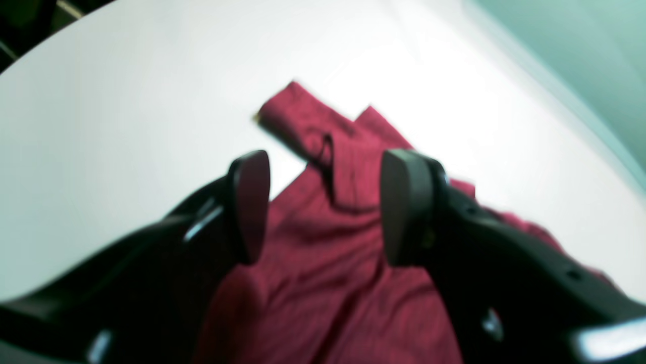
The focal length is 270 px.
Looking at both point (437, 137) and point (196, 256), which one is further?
point (437, 137)

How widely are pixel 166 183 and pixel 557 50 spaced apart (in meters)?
0.631

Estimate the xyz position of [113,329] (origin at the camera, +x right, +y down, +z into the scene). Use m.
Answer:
(-0.037, 0.025, 0.047)

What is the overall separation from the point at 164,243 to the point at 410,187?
67 millimetres

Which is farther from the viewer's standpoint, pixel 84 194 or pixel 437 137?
pixel 437 137

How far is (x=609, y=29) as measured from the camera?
42.6cm

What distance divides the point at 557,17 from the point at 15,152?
678mm

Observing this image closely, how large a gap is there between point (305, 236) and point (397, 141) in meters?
0.138

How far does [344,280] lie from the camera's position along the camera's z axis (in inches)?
7.69

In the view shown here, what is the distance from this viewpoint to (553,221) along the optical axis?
324 mm

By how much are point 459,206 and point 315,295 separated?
0.436ft

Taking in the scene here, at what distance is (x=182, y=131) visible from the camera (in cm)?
19.3

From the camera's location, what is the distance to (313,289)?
0.606ft

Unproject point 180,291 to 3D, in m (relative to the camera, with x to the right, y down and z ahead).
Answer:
(-0.036, 0.026, 0.066)

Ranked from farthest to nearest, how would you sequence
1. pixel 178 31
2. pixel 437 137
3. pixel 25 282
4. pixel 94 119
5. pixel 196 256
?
pixel 437 137
pixel 178 31
pixel 94 119
pixel 25 282
pixel 196 256

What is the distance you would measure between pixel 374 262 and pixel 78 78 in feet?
0.794

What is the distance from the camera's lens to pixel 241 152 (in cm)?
20.3

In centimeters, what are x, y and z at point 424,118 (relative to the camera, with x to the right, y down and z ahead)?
(10.6, -7.4, 30.3)

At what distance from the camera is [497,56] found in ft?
1.442

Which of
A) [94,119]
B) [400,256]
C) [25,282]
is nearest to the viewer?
[400,256]

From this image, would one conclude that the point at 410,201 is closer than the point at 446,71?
Yes

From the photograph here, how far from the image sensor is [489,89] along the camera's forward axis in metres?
0.386

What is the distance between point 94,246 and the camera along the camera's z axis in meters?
0.149
